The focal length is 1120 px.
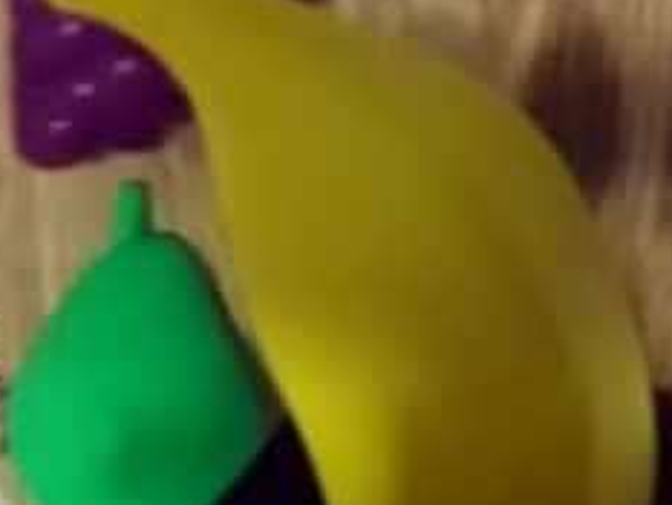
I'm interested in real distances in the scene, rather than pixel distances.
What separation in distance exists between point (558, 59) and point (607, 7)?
0.062 ft

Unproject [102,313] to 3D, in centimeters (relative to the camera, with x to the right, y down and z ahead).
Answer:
(-6.2, 1.6, 29.1)

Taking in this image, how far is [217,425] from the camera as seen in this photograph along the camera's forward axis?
289 mm

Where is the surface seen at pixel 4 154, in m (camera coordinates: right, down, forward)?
(-0.100, -0.029, 0.323)

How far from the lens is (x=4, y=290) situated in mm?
334

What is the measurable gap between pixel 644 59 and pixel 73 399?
0.170m

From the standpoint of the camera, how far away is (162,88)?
263 millimetres

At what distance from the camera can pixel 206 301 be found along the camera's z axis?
11.79 inches

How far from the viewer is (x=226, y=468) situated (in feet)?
0.956

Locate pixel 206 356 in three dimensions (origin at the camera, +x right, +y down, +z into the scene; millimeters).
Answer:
(-34, 27, 291)

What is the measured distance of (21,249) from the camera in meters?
0.330

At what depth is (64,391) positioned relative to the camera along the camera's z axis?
27.7 cm

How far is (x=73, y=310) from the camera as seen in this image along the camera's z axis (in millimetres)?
292

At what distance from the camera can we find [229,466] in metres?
0.292
